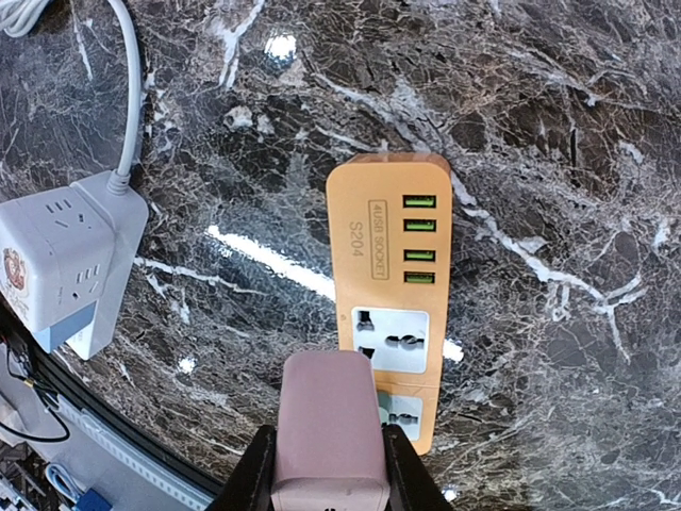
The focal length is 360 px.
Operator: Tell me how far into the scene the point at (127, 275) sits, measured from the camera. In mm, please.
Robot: 233
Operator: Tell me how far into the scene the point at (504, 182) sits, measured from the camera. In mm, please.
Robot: 149
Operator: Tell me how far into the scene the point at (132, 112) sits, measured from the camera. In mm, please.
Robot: 178
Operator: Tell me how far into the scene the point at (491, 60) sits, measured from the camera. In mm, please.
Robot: 131
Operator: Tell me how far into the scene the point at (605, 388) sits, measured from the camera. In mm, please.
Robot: 167
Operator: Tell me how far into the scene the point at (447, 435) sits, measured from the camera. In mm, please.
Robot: 210
